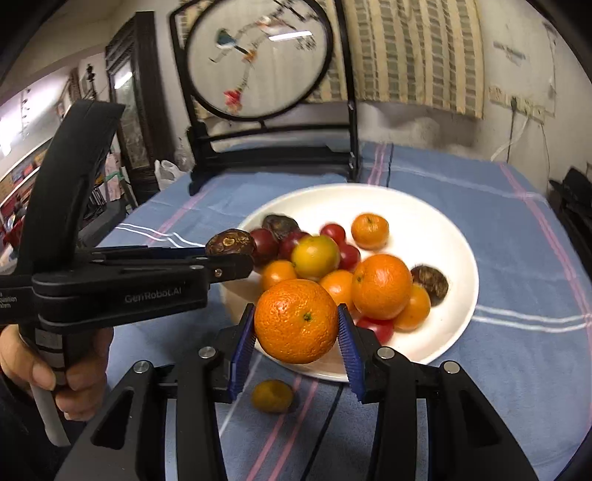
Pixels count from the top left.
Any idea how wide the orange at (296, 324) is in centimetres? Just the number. 4.1
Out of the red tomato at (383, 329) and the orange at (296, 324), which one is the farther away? red tomato
